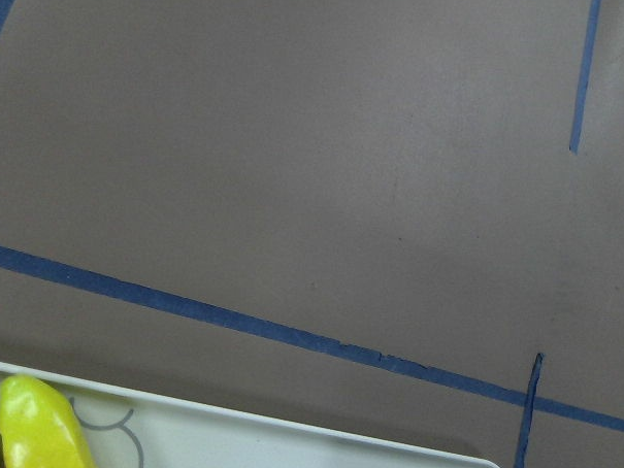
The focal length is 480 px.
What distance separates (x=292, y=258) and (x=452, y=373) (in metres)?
0.14

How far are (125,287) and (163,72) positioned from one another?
0.396 feet

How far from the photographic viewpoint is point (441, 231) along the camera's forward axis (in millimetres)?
337

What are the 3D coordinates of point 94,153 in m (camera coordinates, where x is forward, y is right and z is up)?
(0.251, -0.114, 0.043)

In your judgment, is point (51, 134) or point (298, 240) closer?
point (51, 134)

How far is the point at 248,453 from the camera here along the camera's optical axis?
0.27 meters

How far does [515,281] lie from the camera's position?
0.36 meters

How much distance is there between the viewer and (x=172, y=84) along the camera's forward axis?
0.888 ft

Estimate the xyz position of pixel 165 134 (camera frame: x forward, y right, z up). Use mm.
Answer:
(266, -81, 55)

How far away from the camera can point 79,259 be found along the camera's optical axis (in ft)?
0.80

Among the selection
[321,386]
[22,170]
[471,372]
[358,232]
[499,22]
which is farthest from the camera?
[499,22]

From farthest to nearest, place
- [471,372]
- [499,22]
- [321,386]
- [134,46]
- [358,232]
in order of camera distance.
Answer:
[499,22] > [471,372] > [358,232] > [321,386] > [134,46]

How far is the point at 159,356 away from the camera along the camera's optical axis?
25.4 centimetres

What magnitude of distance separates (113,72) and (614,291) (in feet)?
1.35

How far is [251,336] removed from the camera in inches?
10.85

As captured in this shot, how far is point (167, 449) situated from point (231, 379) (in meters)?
0.05

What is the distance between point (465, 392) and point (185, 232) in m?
0.22

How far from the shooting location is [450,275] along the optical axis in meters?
0.34

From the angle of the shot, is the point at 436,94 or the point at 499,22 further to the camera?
the point at 499,22

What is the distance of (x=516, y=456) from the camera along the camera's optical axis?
34.7 cm

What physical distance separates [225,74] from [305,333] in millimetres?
161

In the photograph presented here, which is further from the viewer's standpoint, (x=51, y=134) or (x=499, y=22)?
(x=499, y=22)

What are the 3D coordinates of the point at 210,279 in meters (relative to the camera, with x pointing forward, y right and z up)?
(0.269, -0.057, -0.026)
